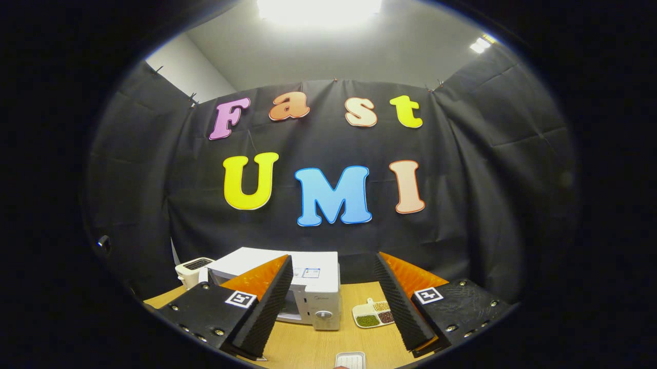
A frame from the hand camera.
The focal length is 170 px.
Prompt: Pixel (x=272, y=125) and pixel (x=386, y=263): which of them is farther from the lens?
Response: Probably pixel (x=272, y=125).

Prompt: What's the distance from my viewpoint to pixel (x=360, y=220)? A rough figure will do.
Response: That's 74 cm.

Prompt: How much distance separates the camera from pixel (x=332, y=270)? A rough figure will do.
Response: Roughly 43 cm from the viewpoint.

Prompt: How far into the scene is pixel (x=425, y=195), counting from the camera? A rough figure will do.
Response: About 76 cm from the camera.

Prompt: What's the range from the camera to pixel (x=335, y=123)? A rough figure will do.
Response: Close to 80 cm.

